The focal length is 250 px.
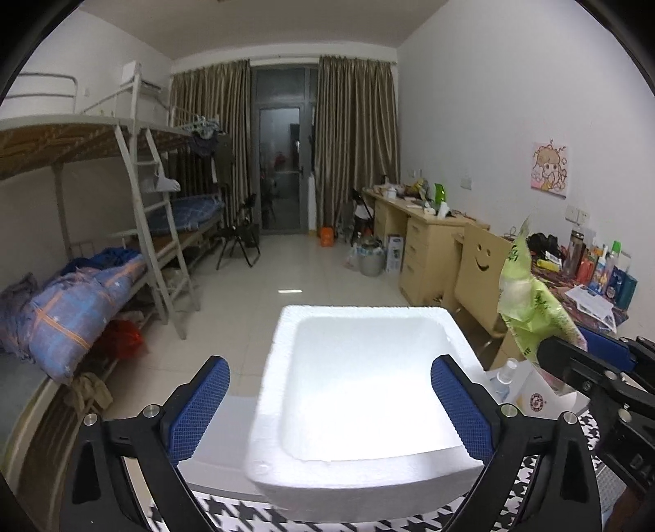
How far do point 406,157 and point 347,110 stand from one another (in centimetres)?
104.3

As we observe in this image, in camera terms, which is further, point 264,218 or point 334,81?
point 264,218

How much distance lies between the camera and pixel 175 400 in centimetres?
7.2

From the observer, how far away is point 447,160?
81.02 inches

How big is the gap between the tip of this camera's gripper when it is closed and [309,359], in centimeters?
12.1

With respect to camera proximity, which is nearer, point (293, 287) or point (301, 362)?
point (301, 362)

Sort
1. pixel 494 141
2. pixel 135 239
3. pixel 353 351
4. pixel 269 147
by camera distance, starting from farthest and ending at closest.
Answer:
pixel 269 147 → pixel 135 239 → pixel 494 141 → pixel 353 351

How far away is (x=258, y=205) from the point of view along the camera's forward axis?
3.48 meters

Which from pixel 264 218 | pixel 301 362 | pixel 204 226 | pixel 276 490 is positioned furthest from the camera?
pixel 264 218

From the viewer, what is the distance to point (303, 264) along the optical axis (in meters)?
2.71

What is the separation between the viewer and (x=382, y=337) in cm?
25.1

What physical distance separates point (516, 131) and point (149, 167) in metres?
2.50

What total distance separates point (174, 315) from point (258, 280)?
1.01 metres

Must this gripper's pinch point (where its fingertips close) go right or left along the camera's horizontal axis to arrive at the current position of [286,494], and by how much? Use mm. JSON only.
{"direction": "left", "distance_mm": 25}

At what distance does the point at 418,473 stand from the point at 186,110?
4.12 metres

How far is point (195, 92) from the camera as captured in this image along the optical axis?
242.2 cm

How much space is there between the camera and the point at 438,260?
165.4 cm

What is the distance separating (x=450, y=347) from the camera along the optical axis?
0.678 ft

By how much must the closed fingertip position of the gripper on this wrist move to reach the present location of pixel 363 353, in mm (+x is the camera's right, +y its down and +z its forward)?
(36, 37, 127)

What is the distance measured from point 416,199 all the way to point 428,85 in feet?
4.75

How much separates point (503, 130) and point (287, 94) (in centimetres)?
292.7

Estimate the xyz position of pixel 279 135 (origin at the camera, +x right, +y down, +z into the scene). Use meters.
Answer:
(-0.708, -2.139, 3.090)

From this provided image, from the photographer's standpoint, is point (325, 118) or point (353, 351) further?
point (325, 118)

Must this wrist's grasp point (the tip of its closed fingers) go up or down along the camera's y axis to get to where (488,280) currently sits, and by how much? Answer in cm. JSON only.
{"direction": "up", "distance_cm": 5.8}

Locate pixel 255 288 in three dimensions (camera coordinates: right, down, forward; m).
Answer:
(-0.664, 0.030, 2.194)

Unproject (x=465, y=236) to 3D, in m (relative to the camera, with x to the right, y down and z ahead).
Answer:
(0.673, -0.242, 1.109)

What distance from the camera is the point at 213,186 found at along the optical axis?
119.26 inches
